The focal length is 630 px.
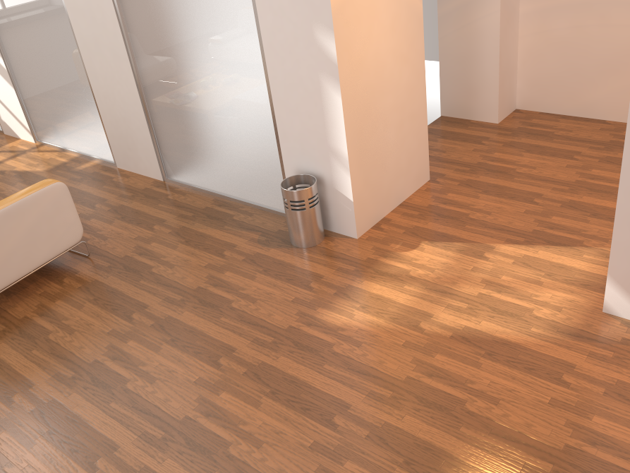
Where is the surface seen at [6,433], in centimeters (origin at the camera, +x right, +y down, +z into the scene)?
(-156, 100, 321)

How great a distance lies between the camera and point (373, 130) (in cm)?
420

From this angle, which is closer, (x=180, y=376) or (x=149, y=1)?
(x=180, y=376)

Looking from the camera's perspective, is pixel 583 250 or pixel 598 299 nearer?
pixel 598 299

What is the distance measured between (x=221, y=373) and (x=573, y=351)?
183cm

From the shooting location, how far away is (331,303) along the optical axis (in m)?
3.77

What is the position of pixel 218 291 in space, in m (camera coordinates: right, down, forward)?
(-0.62, 0.35, 4.05)

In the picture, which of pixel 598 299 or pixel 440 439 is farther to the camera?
pixel 598 299

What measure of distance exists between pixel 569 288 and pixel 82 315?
2.99 m

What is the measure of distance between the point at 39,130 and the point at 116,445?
4758mm

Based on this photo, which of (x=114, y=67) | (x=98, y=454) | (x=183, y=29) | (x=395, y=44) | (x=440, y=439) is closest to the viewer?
(x=440, y=439)

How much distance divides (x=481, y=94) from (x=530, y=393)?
3.48 metres

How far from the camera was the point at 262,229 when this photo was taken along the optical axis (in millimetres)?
4651

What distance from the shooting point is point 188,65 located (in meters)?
4.65

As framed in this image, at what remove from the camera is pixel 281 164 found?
4511 mm

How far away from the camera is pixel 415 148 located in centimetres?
469

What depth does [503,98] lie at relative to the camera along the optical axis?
5.72 metres

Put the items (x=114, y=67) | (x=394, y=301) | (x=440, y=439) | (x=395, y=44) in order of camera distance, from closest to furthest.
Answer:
1. (x=440, y=439)
2. (x=394, y=301)
3. (x=395, y=44)
4. (x=114, y=67)

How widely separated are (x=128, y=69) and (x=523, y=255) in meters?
3.44

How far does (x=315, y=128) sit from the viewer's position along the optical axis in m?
4.10

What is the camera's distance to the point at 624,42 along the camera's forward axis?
5.12 m

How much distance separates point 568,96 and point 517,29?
2.50ft

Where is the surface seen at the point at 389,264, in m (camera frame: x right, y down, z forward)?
(0.48, 0.18, 4.05)
